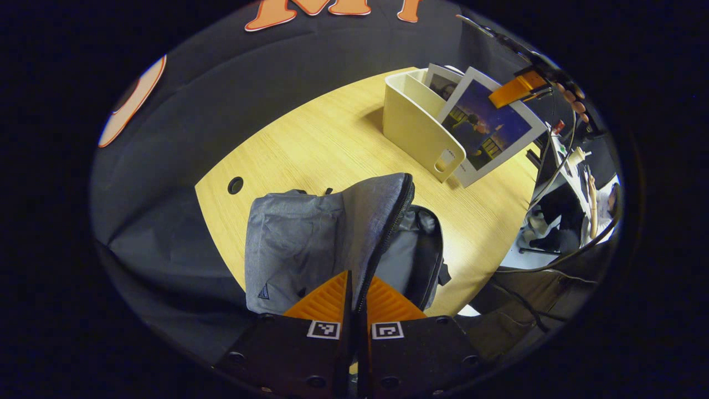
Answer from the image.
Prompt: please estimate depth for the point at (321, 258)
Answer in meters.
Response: about 0.32 m

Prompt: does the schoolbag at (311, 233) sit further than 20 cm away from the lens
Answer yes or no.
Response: yes

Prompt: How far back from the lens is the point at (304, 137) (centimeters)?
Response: about 46 cm

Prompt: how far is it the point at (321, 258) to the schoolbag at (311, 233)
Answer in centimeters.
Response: about 6 cm

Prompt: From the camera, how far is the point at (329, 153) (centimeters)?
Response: about 43 cm

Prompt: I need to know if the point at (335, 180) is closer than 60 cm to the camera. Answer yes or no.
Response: yes

